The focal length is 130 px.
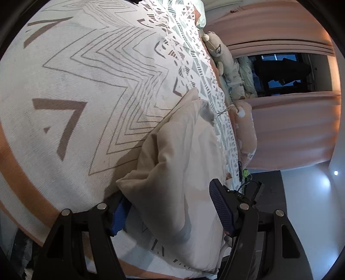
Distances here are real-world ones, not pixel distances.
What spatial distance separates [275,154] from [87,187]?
216.0 centimetres

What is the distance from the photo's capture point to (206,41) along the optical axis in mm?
769

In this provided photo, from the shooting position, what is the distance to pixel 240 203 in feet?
0.250

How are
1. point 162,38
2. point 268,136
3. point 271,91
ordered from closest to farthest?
point 162,38 → point 268,136 → point 271,91

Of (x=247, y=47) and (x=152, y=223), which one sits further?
(x=247, y=47)

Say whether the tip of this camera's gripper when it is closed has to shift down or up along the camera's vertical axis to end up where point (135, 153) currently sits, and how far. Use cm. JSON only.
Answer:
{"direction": "up", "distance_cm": 2.7}

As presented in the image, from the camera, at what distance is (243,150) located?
113.3 centimetres

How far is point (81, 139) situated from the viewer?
0.078m

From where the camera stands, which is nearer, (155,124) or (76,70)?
(76,70)

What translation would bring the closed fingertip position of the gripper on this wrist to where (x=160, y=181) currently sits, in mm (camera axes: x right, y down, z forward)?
(-7, -10, -41)

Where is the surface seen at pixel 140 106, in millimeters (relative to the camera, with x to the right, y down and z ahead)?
(-33, -42, 135)

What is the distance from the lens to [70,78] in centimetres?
6.6

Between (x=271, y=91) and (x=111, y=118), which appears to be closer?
(x=111, y=118)

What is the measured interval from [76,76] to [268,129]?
1927 mm

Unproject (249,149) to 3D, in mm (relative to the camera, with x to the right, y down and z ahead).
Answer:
(761, 37, 1136)

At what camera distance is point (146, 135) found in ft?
0.456

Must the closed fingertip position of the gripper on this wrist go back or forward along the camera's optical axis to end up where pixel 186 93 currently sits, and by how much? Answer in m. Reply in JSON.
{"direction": "forward", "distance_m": 0.113}

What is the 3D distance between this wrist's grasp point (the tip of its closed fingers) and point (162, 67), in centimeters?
16.8

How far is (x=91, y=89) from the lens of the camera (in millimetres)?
86

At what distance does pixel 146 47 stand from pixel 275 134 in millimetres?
1924

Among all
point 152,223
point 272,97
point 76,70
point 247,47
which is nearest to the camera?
point 76,70

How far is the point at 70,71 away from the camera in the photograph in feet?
0.213

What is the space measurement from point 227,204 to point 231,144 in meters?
0.710

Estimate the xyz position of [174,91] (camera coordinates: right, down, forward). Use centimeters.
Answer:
(0.6, -8.9, 20.7)

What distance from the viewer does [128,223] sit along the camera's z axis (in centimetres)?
10.1

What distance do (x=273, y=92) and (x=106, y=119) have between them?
106.46 inches
